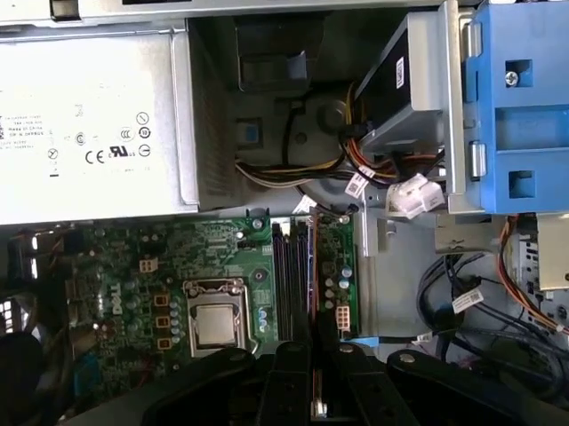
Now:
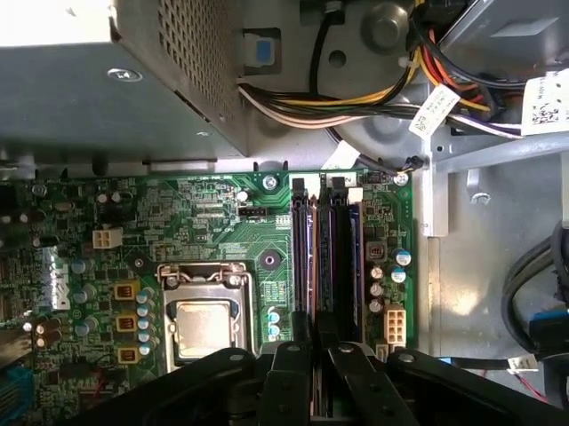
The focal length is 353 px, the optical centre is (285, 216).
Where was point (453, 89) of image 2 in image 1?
[371, 167]
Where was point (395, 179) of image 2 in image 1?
[340, 220]
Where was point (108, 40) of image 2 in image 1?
[198, 213]
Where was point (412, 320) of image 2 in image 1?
[357, 313]
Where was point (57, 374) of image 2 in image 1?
[114, 359]
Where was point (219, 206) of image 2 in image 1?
[223, 240]
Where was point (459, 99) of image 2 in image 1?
[375, 173]
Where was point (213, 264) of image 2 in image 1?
[221, 280]
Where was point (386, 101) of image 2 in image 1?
[333, 168]
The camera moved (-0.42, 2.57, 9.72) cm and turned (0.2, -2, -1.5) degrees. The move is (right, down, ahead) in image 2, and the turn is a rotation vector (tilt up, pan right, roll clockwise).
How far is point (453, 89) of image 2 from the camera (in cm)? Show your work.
Same point in image 1: (371, 167)
Lens distortion: small
With the camera's turn undone = (371, 167) rotated by (-0.2, 2, 1.5) degrees = (385, 170)
Shift in y = 170 - 89 = 81 px
Pixels from centre = 170 - 216 = -46 px
Depth = (focal length * move down - pixels from centre * move ahead) / shift = (353 * 2.57 - (-46) * 9.72) / 81 = (907.21 - (-447.12)) / 81 = 1354.33 / 81 = 16.7 cm
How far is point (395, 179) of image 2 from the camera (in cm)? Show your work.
Same point in image 1: (340, 220)
Lens distortion: small
With the camera's turn undone = (340, 220) rotated by (-0.2, 2, 1.5) degrees = (353, 223)
Shift in y = 223 - 179 = 44 px
Pixels from centre = 223 - 216 = 7 px
Depth = (focal length * move down - pixels from centre * move ahead) / shift = (353 * 2.57 - 7 * 9.72) / 44 = (907.21 - 68.04) / 44 = 839.17 / 44 = 19.1 cm
